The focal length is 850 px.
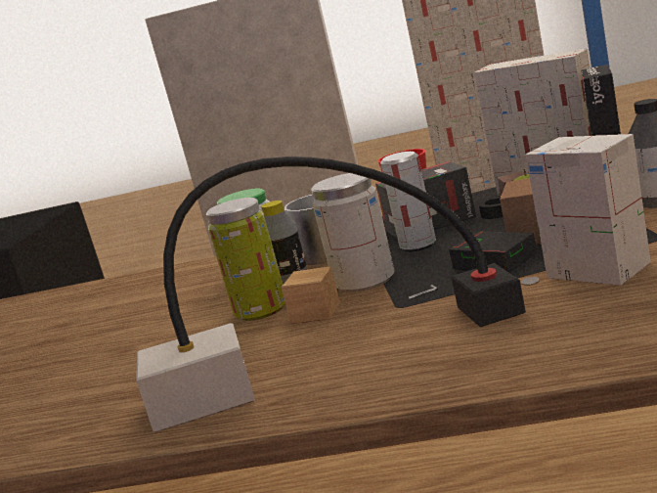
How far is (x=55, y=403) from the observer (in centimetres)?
98.1

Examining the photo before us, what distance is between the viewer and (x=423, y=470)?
1793 mm

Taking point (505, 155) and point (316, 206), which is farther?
point (505, 155)

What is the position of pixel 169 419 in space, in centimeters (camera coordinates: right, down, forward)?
(-15.8, 17.2, 84.4)

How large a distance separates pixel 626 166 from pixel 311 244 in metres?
0.487

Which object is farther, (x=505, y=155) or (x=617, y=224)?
(x=505, y=155)

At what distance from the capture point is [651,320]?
32.19 inches

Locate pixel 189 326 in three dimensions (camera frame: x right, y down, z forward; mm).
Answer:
(-185, 106, 1124)

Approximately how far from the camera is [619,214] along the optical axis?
0.900 m

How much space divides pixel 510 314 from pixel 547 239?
0.115 metres

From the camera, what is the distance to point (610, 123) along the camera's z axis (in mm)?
1145

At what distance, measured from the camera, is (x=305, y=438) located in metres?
0.776

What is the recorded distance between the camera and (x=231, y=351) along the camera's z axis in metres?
0.840

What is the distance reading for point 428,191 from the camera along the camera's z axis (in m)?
1.252

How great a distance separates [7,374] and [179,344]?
1.216ft

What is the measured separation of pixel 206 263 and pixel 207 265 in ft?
0.044

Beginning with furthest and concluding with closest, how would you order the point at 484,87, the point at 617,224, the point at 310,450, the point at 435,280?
the point at 484,87
the point at 435,280
the point at 617,224
the point at 310,450
